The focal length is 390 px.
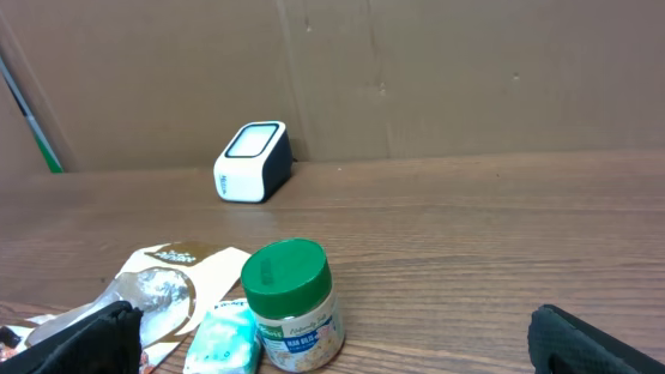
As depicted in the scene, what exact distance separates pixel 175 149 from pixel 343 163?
0.371 metres

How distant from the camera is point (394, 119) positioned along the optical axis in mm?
616

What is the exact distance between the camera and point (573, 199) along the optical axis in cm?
44.2

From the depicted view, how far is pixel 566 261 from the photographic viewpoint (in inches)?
14.00

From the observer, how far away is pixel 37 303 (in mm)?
460

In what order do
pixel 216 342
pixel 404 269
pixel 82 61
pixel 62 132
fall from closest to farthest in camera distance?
pixel 216 342, pixel 404 269, pixel 82 61, pixel 62 132

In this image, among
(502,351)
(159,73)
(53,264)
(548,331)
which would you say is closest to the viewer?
(548,331)

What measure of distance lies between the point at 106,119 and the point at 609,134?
3.036ft

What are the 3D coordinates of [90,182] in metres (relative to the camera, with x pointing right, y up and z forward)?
(-0.508, 0.009, 0.828)

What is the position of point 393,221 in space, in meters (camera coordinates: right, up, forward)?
(0.075, -0.042, 0.473)

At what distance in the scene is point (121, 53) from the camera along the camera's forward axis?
739mm

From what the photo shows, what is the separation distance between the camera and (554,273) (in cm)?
34.5

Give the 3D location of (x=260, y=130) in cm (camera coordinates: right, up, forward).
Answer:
(-11.4, 9.1, 62.6)

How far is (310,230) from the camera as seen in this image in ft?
1.614

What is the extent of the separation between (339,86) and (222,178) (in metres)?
0.233

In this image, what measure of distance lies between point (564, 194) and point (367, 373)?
32.5 centimetres

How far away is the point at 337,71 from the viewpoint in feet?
2.002

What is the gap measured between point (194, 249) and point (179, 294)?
7.2 cm

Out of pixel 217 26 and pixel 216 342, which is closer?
pixel 216 342

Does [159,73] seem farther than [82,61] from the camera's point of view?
No

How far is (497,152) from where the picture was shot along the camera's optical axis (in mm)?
587

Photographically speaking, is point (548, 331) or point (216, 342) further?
point (216, 342)

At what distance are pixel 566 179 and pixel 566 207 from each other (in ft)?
0.239
